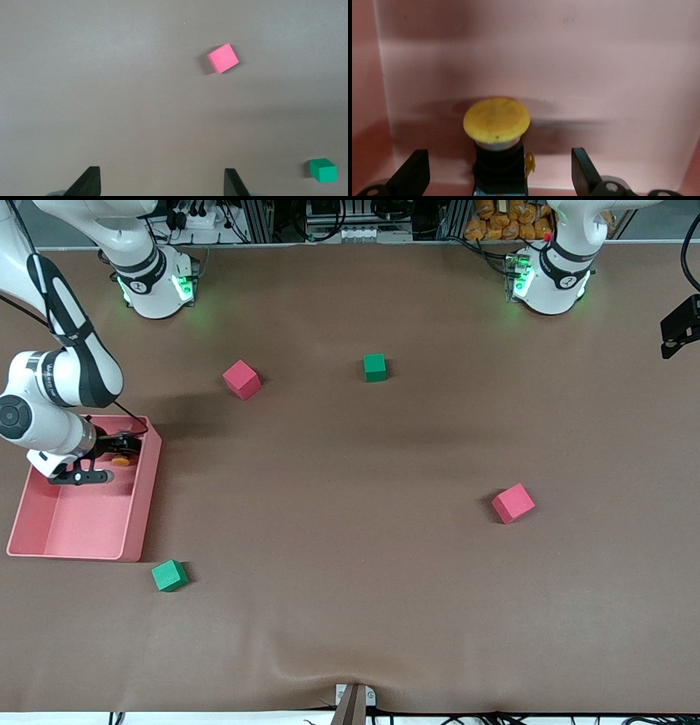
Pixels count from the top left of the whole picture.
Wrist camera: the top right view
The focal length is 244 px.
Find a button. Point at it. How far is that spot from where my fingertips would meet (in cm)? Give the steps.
Where the fingertips would meet: at (500, 154), depth: about 16.4 cm
Button: at (496, 132), depth: about 13.2 cm
Ahead = object depth - fingertip depth = 13.2 - 16.4 = -3.2 cm
Right of the fingertips: about 0.0 cm
Down from the fingertips: about -2.4 cm
Distance = sqrt(ahead^2 + right^2 + down^2) = sqrt((-3.2)^2 + 0.0^2 + (-2.4)^2) = 4.0 cm
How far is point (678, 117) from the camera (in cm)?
16.6
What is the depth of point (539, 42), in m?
0.15
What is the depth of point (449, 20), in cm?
14.5
